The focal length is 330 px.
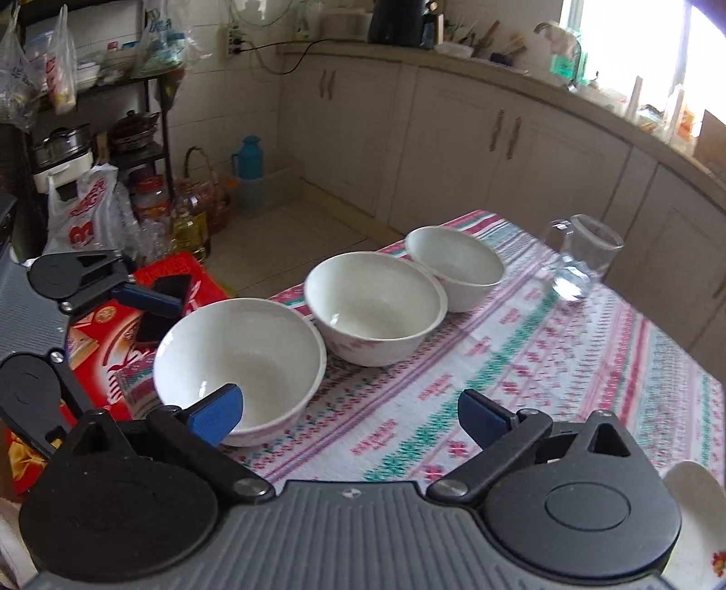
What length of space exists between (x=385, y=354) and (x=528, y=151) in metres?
0.901

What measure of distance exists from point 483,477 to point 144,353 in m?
0.457

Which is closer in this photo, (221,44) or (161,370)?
(161,370)

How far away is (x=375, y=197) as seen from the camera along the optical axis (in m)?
1.341

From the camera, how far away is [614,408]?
25.6cm

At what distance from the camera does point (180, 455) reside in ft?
0.228

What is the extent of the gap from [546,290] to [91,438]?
462 millimetres

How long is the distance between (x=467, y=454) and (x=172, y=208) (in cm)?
126.0

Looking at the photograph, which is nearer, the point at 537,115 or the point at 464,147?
the point at 537,115

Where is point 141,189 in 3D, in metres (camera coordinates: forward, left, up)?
(1.088, 0.826, 0.482)

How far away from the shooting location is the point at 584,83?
0.880 m

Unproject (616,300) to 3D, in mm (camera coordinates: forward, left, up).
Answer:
(399, -403, 17)

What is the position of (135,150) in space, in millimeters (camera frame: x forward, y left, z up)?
(1024, 851, 636)

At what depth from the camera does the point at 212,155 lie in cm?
143.3

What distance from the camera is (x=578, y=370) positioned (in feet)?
0.961

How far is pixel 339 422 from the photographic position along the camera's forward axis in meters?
0.233

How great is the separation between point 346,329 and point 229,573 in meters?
0.265

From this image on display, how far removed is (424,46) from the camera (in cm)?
94.3

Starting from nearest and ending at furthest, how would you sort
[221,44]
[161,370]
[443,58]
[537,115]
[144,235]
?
[161,370]
[537,115]
[443,58]
[144,235]
[221,44]

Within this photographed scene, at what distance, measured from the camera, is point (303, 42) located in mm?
1179

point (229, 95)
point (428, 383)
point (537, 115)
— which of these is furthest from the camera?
point (229, 95)

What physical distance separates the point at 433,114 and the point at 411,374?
3.381 ft

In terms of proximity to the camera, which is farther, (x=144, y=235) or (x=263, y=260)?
(x=263, y=260)
